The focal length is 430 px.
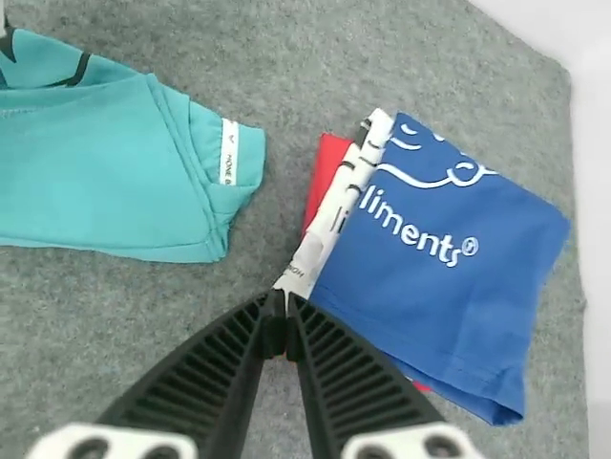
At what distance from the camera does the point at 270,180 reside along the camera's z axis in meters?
0.311

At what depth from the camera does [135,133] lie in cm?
24.5

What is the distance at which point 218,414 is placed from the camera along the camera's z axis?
0.083 metres

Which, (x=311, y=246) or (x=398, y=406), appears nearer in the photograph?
(x=398, y=406)

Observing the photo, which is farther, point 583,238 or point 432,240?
point 583,238

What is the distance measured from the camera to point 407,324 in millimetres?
255

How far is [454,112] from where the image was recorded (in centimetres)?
42.9

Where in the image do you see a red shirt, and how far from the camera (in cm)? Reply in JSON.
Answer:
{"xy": [326, 177], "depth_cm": 30.5}

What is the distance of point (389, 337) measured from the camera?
0.246 meters

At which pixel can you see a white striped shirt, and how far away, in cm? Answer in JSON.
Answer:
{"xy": [344, 202], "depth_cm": 29.0}

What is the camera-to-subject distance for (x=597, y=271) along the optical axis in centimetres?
47.6

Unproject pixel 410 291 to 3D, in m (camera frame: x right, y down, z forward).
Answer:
(0.059, 0.038, 0.266)

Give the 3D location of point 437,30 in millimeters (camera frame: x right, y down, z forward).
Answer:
(126, -204, 442)

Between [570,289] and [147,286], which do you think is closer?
[147,286]

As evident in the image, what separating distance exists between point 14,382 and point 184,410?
188 millimetres

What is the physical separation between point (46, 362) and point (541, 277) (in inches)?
11.99

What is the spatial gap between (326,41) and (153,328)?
26.5 centimetres

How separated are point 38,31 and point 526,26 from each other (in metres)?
0.500

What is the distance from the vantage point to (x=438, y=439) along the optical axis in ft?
0.244
